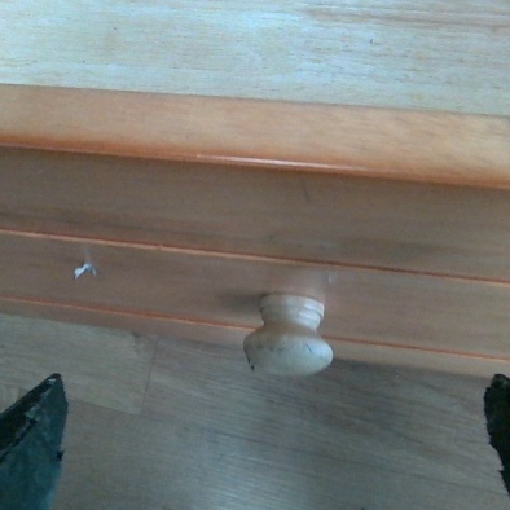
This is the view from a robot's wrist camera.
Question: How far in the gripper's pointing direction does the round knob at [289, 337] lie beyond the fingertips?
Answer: 0.033 m

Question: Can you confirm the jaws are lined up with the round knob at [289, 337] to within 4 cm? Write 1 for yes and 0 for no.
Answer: 1

